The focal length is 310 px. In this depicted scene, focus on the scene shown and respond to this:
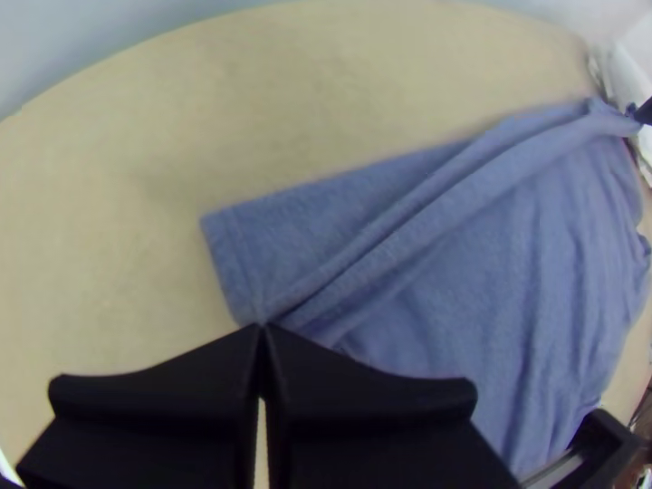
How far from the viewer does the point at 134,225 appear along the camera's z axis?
0.169 metres

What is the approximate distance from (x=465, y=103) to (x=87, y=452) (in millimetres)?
316

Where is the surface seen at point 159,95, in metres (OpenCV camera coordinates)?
(-0.116, -0.112, 0.186)

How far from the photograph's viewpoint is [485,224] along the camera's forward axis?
0.219 meters

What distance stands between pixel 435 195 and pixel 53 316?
0.274 metres

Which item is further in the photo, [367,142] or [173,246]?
[367,142]

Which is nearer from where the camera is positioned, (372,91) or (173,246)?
(173,246)

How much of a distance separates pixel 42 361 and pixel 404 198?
27.5cm

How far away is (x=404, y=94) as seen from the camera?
231 millimetres

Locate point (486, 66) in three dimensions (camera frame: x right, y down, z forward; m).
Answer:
(0.188, -0.190, 0.270)

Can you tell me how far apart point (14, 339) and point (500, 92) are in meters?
0.490

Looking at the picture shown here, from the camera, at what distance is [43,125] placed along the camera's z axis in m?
0.160

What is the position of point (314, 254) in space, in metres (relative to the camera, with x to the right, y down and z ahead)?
(-0.006, 0.006, 0.181)

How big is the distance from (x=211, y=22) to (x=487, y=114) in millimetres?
262

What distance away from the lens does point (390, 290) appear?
0.631 feet

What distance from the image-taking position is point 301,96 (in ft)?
0.686

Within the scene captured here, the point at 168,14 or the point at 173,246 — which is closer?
the point at 173,246

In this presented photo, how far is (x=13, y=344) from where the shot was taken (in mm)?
131

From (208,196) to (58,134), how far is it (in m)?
0.141

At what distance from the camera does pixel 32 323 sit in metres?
0.139

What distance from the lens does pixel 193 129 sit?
188mm
